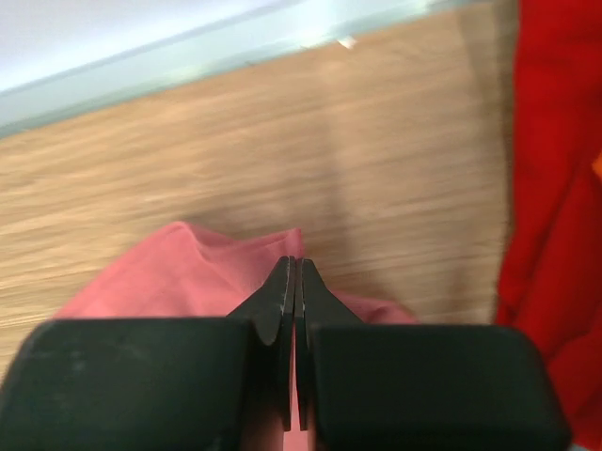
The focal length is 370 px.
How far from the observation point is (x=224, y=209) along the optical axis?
18.4 cm

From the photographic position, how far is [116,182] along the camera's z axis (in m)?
0.20

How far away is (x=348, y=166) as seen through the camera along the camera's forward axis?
0.563 feet

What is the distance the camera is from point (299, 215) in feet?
0.57

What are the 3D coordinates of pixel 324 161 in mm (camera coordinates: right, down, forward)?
(10, -30, 174)

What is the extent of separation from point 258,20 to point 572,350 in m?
0.21

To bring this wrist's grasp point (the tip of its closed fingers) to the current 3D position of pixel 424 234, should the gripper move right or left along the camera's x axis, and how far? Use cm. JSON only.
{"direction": "right", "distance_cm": 5.7}

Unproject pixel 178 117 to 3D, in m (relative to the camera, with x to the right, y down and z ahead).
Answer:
(-0.066, -0.057, 0.194)

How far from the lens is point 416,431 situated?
0.096 ft

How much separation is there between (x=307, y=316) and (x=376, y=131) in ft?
0.36

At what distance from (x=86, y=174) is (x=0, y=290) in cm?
8.7

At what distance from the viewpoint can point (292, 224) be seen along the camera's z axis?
176mm

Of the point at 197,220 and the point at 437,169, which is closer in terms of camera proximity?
the point at 437,169

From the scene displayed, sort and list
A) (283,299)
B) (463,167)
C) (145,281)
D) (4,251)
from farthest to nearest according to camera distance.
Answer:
(4,251) > (145,281) > (463,167) > (283,299)

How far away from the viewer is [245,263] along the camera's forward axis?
17.2 cm

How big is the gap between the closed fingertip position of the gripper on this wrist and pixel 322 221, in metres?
0.03

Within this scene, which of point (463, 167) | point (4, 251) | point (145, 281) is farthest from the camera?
point (4, 251)

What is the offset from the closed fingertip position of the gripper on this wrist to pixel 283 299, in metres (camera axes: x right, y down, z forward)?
(-0.002, 0.002, -0.050)

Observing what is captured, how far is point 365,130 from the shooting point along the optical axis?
0.17 metres

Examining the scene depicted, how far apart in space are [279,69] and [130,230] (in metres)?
0.11

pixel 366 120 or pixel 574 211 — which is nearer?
pixel 574 211

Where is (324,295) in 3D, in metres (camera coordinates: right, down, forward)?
(0.006, 0.020, 0.103)

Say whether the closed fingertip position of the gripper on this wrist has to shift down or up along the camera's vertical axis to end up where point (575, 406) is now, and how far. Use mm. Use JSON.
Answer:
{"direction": "down", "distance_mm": 35}

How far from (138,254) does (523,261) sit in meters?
0.18

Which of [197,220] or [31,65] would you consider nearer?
[197,220]

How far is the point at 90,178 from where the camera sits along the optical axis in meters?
0.20

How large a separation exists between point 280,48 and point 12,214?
0.601 feet
